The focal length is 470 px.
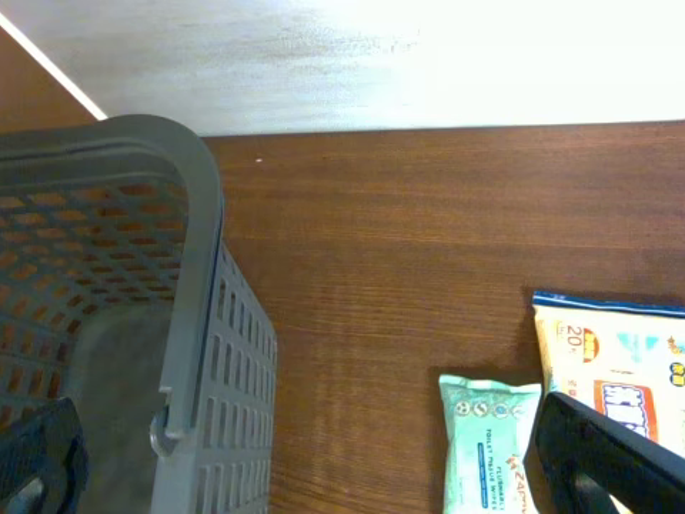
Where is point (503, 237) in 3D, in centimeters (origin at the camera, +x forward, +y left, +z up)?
(49.8, -16.8, 2.0)

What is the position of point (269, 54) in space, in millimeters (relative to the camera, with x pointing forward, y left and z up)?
(487, 78, 214)

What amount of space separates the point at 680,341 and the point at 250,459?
0.370m

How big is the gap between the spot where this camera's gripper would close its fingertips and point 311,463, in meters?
0.381

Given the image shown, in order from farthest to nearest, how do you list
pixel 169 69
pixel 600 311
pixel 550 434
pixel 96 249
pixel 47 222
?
pixel 169 69
pixel 600 311
pixel 96 249
pixel 47 222
pixel 550 434

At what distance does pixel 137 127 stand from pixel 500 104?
1.332 feet

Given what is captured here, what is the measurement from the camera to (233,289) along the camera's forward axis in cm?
29.6

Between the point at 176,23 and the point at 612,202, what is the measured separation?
1.590 feet

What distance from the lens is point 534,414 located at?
0.399m

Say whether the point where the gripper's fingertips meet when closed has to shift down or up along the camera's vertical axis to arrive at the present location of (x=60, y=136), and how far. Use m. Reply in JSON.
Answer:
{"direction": "up", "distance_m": 0.107}

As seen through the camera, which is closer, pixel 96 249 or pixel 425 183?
pixel 96 249

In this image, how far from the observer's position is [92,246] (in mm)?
373

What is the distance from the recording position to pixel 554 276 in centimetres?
47.4

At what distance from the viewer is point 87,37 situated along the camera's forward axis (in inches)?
19.14

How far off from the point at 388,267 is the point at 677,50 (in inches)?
13.07

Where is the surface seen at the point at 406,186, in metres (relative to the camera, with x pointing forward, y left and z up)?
(0.541, -0.072, 0.081)

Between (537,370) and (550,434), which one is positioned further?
(537,370)

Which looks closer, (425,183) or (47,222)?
(47,222)

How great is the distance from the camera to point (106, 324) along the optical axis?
494mm

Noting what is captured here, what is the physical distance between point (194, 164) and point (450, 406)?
31.1cm

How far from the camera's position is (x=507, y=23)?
42.9cm

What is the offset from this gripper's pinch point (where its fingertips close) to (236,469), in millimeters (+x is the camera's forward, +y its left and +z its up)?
(201, 62, -104)

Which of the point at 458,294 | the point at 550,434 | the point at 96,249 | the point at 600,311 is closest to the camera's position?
the point at 550,434

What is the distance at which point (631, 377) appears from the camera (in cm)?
40.2

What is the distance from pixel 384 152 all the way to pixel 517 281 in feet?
0.707

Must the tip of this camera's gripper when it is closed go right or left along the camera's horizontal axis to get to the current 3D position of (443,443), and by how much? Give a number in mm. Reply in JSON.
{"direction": "right", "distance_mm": 99}

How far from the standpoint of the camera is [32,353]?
1.411ft
